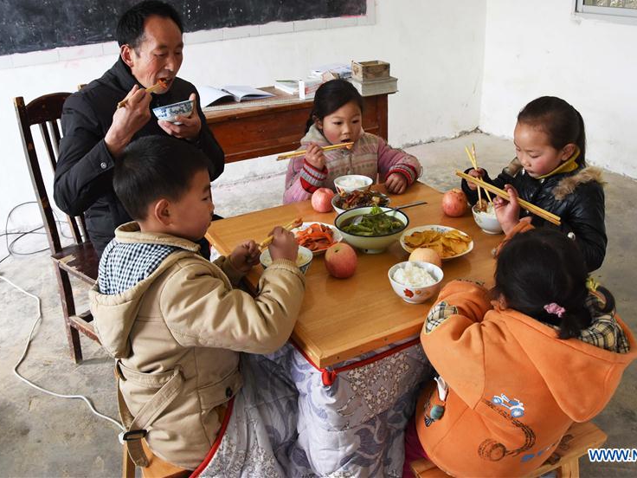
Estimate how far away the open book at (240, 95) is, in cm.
297.5
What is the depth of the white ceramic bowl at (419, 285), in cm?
135.6
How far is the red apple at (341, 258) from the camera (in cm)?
147.3
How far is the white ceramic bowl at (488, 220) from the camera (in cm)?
168.4
